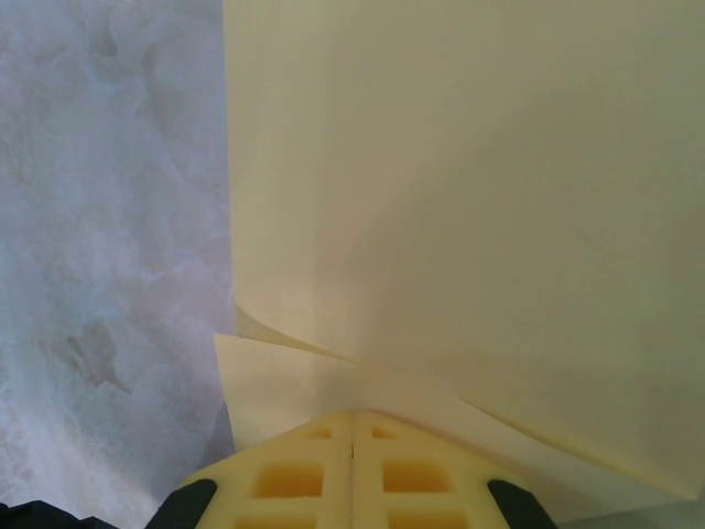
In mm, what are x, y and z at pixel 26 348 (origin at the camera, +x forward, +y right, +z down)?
(205, -156, 38)

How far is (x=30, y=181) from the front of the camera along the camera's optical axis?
0.535 ft

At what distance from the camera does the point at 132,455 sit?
0.532ft

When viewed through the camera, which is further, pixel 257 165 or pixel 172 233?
pixel 172 233

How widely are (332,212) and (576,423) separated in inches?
2.20

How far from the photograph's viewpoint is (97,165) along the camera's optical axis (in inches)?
5.22

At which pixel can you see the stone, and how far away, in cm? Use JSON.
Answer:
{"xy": [110, 220], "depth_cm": 13.5}

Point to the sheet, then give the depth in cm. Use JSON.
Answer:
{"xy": [463, 198], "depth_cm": 7.0}

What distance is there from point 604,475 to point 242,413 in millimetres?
85

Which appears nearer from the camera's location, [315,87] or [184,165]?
[315,87]

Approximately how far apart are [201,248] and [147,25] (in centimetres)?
5.6

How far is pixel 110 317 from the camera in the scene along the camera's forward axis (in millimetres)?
149

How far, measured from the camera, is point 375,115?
0.076 metres

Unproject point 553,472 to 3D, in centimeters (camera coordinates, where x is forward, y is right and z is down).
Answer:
(7.1, 3.3, 3.4)

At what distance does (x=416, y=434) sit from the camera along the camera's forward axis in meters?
0.078

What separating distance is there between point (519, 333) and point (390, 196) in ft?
0.104

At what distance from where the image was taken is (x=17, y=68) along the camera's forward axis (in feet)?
0.490

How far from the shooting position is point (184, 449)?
0.139 m

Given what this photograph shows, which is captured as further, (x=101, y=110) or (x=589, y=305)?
(x=101, y=110)
